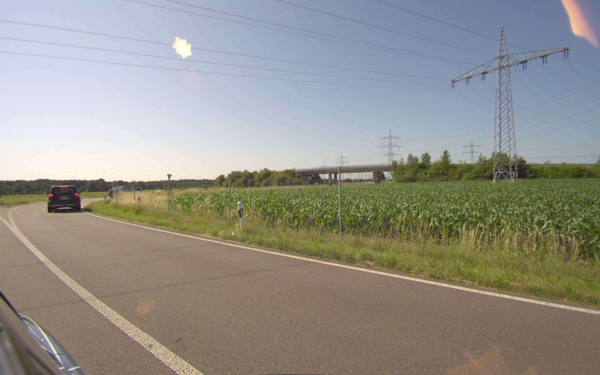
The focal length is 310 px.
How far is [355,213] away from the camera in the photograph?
12137 millimetres

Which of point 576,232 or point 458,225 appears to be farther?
point 458,225

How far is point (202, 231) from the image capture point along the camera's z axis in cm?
1053

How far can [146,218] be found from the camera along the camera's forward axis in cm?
1504

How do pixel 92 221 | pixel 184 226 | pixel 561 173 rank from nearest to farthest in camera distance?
pixel 184 226 → pixel 92 221 → pixel 561 173

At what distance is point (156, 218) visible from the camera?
14994 mm

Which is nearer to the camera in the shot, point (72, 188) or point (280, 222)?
point (280, 222)

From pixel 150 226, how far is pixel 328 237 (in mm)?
7477

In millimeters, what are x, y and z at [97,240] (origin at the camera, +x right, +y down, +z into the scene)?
(-5954, 1590, 9379)

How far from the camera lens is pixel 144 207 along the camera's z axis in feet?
55.7

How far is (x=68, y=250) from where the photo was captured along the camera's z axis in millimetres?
7818

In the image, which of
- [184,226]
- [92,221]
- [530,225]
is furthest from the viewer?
[92,221]

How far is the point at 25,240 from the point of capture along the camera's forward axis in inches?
384

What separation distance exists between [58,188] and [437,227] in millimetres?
21245

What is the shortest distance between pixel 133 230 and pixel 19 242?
126 inches

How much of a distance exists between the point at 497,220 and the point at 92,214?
20988 mm

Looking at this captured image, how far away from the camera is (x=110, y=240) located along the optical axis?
31.0 ft

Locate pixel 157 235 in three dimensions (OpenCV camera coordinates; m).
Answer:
(-4.55, 1.58, 10.29)

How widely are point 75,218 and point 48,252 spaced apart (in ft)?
36.8

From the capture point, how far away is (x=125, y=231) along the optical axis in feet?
38.0

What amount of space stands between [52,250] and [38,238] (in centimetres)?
300

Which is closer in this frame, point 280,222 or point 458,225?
point 458,225

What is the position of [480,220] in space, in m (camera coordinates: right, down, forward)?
(5.59, 1.01, 9.41)
